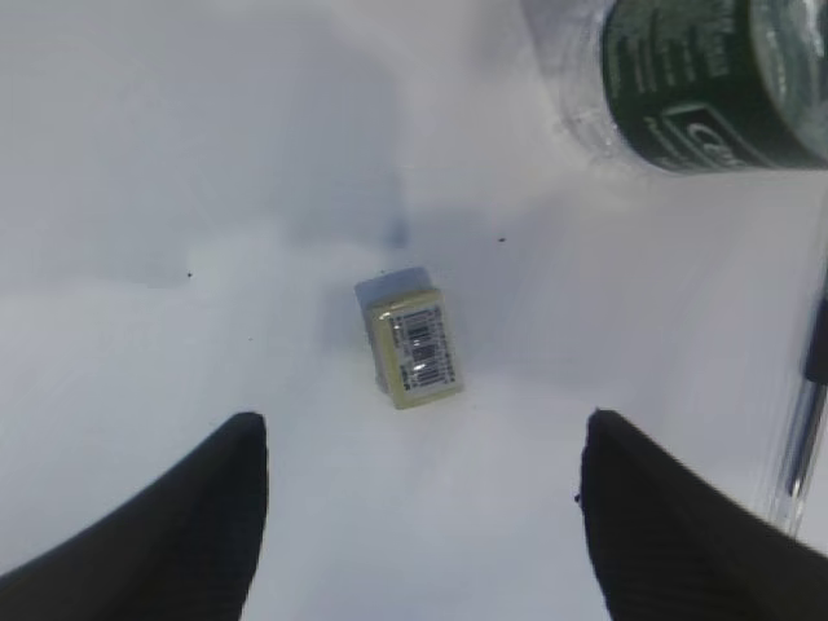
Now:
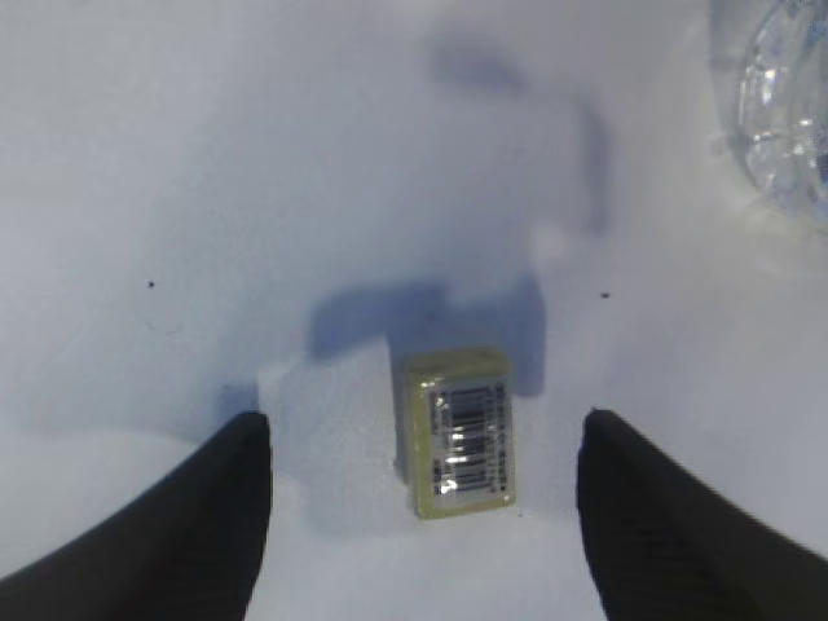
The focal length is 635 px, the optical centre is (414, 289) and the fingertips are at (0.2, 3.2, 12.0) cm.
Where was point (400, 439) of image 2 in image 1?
[377, 362]
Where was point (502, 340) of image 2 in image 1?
[436, 281]
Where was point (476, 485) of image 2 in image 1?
[433, 380]
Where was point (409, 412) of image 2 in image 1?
[379, 340]
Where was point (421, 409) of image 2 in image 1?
[385, 332]
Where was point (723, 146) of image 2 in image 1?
[561, 126]
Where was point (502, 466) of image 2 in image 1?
[449, 364]
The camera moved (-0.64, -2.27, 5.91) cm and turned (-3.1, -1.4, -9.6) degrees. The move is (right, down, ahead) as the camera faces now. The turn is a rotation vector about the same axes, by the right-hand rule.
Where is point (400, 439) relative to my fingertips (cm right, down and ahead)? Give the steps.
In image 1: (377, 362)
Lens distortion: small
With the camera's turn undone = (377, 362) rotated by (3.1, 1.4, 9.6) degrees = (384, 322)
Disparity in y = 322 - 439 = -117 px
Pixels from centre = 322 - 289 = 33 px
Depth = (focal length · move down - pixels from centre · move ahead) / disparity = (635 · (-2.27) - 33 · 5.91) / (-117) = (-1441.45 - 195.03) / (-117) = -1636.48 / (-117) = 14.0 cm
Right of the camera = (x - centre x) · depth / focal length = (400 - 414) · 14.0 / 635 = -0.3 cm
Down from the camera = (y - centre y) · depth / focal length = (439 - 289) · 14.0 / 635 = 3.3 cm
From the fingertips = (right, down, depth) - fingertips = (-0.3, 3.3, 14.0) - (0.2, 3.2, 12.0) = (-0.5, 0.1, 2.0) cm
Between the fingers? no
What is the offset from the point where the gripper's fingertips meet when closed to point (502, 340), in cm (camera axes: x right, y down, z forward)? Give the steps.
In image 1: (436, 281)
Lens distortion: small
With the camera's turn undone = (436, 281) rotated by (3.1, 1.4, 9.6) degrees = (455, 252)
Disparity in y = 252 - 340 = -88 px
Pixels from centre = 252 - 289 = -37 px
Depth = (focal length · move down - pixels from centre · move ahead) / disparity = (635 · (-2.27) - (-37) · 5.91) / (-88) = (-1441.45 - (-218.67)) / (-88) = -1222.78 / (-88) = 13.9 cm
Right of the camera = (x - centre x) · depth / focal length = (502 - 414) · 13.9 / 635 = 1.9 cm
Down from the camera = (y - centre y) · depth / focal length = (340 - 289) · 13.9 / 635 = 1.1 cm
From the fingertips = (right, down, depth) - fingertips = (1.9, 1.1, 13.9) - (0.2, 3.2, 12.0) = (1.7, -2.1, 1.9) cm
Between the fingers? no
